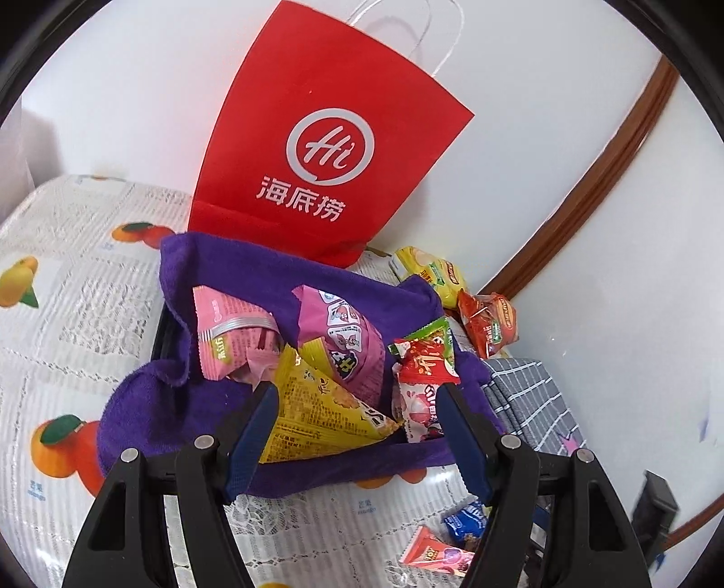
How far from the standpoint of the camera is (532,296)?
62.4 centimetres

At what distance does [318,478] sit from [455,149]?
474mm

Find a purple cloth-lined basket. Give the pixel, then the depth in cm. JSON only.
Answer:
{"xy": [149, 407], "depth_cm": 11.6}

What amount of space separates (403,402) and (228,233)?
0.254 metres

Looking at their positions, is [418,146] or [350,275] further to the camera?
[350,275]

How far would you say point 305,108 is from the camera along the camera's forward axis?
0.627ft

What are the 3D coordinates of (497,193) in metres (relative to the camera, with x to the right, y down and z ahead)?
(0.281, -0.242, 0.466)

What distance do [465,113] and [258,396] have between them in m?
0.307

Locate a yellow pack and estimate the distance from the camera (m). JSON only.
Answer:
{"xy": [317, 411], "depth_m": 0.147}

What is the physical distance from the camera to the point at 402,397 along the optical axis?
0.756ft

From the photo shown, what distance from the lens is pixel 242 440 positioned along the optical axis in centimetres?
7.5

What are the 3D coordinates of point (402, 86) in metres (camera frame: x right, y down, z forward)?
(0.042, -0.207, 0.187)

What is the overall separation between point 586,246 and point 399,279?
0.503 metres

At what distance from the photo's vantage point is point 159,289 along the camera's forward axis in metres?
0.206

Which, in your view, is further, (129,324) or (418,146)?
(418,146)

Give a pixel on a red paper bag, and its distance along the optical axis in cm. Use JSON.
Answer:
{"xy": [317, 149], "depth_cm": 22.8}

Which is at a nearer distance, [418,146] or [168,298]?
[168,298]

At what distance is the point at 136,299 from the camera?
0.185 metres

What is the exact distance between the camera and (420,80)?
0.183 m

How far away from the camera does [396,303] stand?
363 millimetres
